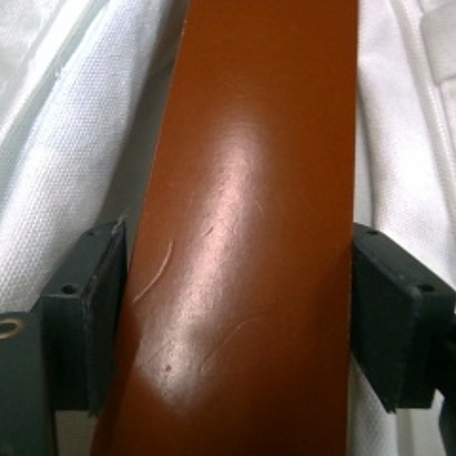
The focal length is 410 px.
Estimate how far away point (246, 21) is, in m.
0.099
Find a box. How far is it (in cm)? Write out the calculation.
Location: (247, 236)
Endpoints: (140, 225), (350, 231)
Apparent span = √((350 - 140)² + (231 - 225)²) = 210 px
Real span ≈ 4.3 cm
Distance = focal length × real span / apparent span = 410 × 4.3 / 210 = 8.4 cm
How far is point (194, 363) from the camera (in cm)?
7.7
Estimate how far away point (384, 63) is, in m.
0.143
